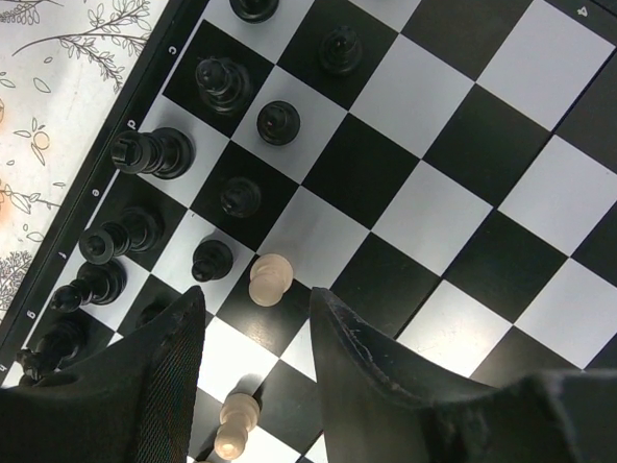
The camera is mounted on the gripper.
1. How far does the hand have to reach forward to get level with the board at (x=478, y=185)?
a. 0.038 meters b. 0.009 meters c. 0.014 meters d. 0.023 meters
a
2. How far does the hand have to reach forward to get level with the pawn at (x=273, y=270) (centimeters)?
1.8 centimeters
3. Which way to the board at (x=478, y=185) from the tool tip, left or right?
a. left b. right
b
